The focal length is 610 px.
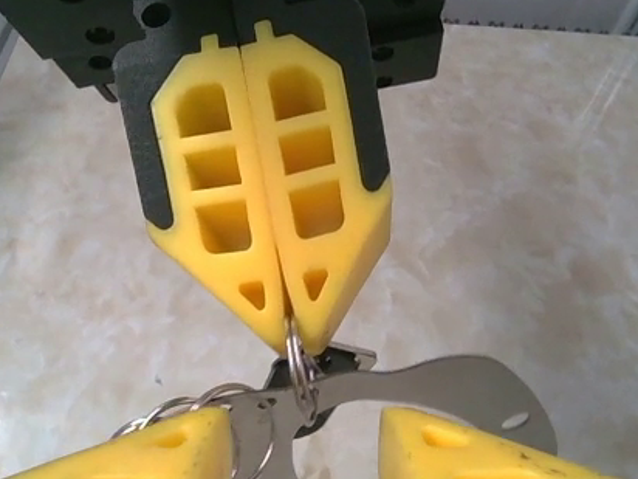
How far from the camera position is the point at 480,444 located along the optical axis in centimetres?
7.9

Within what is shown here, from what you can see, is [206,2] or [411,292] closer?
[206,2]

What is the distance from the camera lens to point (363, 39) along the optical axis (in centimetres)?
11.8

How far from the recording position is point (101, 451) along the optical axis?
76 mm

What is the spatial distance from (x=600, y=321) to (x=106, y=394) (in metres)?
0.354

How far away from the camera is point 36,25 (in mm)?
132

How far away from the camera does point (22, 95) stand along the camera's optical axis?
537 millimetres

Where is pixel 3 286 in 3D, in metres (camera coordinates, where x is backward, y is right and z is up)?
(-0.417, -0.219, -0.032)

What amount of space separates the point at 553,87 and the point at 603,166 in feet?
0.383

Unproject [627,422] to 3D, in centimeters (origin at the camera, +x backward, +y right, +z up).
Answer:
(-41.4, 20.6, -12.2)

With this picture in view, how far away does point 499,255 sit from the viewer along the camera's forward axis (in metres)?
0.490

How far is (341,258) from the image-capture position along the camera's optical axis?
0.121m

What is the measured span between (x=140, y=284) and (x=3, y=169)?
0.162 m

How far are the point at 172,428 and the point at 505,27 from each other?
2.616 ft

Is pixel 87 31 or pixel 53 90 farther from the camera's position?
pixel 53 90

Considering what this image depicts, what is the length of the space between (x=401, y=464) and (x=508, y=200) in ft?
1.576

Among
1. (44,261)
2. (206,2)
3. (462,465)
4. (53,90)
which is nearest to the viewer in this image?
(462,465)

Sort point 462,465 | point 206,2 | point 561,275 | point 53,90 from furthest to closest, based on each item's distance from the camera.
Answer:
1. point 53,90
2. point 561,275
3. point 206,2
4. point 462,465

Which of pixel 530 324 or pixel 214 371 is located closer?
pixel 214 371

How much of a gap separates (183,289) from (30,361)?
4.28 inches

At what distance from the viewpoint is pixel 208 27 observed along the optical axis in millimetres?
122

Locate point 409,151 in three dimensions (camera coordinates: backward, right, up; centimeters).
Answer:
(-55.2, 8.2, 8.0)

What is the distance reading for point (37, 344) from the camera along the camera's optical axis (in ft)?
1.295
